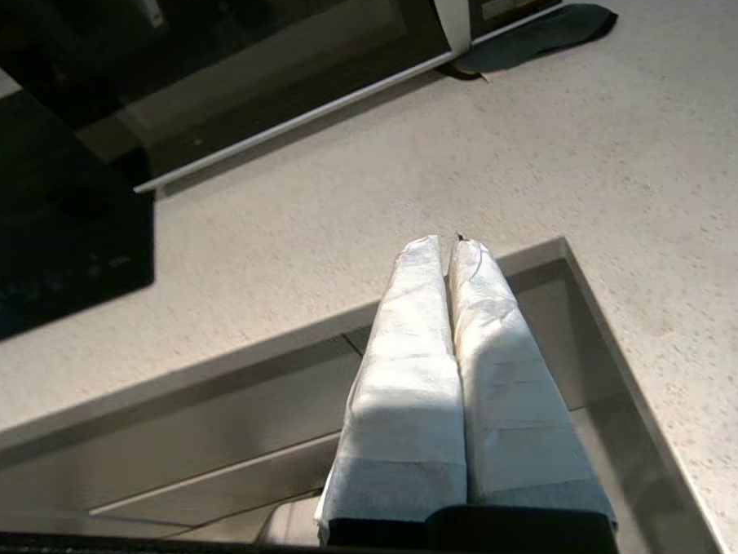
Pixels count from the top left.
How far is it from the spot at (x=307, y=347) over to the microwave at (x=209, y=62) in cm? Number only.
27.4
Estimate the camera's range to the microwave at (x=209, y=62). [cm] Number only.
47.8
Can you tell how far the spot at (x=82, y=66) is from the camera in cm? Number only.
45.3
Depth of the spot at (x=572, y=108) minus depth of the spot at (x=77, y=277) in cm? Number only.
-8.9
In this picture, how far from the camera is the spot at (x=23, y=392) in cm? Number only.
53.0
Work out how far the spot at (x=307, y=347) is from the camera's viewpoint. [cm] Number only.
50.2
